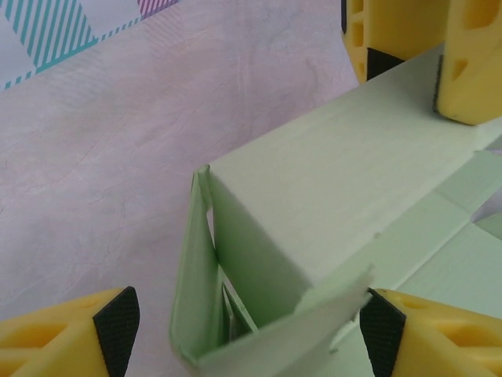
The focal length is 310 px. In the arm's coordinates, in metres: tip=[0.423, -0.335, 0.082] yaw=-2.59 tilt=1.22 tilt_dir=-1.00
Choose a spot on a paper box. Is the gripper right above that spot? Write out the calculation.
Paper box: pixel (307, 202)
Spot straight below the gripper: (249, 306)
Offset right in the picture ≈ 0.015 m
Offset up in the picture ≈ 0.006 m
Picture right, in the arm's axes = (cos(yaw), sin(yaw)) = (cos(-2.59), sin(-2.59)) = (-0.852, -0.524)
Picture up, in the arm's axes = (-sin(yaw), cos(yaw)) = (0.524, -0.852)
Move = offset right × picture right + offset up × picture up = 0.015 × (-0.852, -0.524) + 0.006 × (0.524, -0.852) = (-0.010, -0.013) m
New position = tip + move = (0.423, -0.335) + (-0.010, -0.013) = (0.413, -0.348) m
Distance to move = √((-0.010)² + (-0.013)²) = 0.016 m
Lined up (within 0.02 m)? 0.016 < 0.02, so yes
